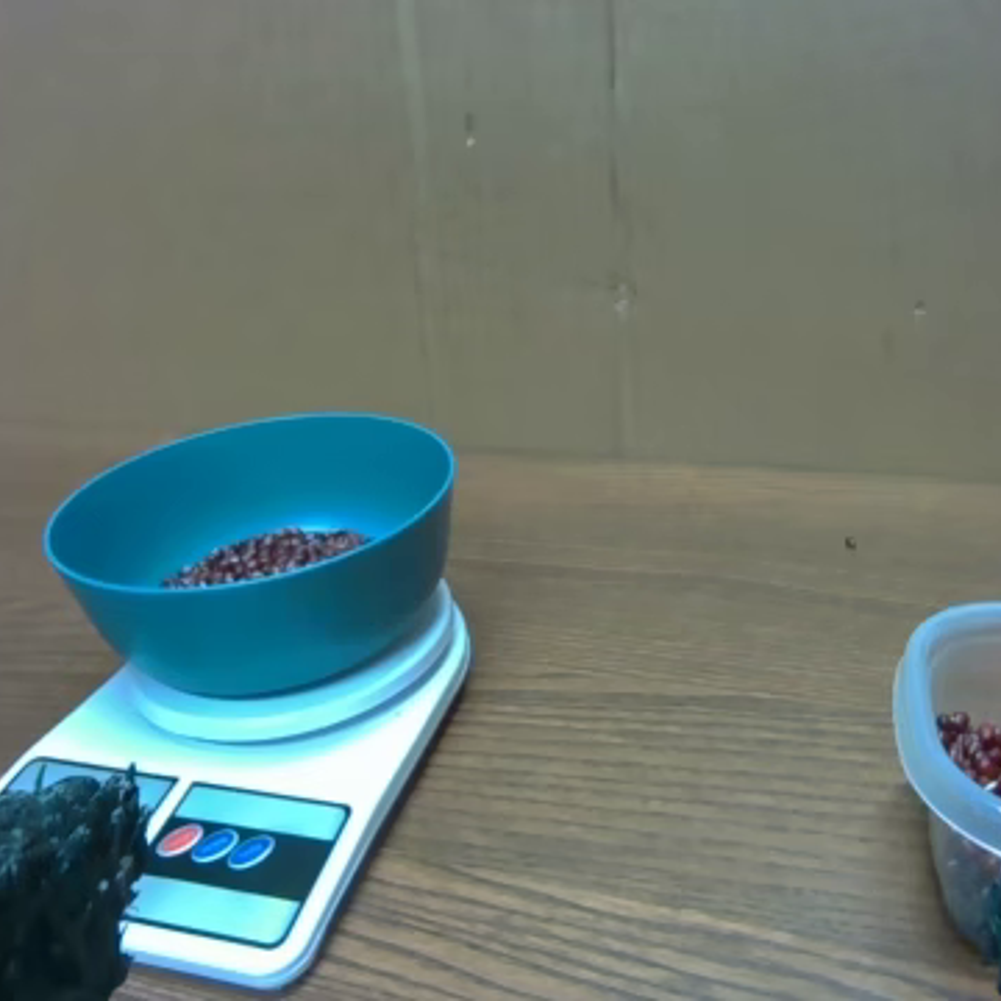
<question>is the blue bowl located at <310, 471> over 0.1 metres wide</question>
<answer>Yes</answer>
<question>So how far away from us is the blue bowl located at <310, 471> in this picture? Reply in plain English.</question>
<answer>Its depth is about 0.459 metres.</answer>
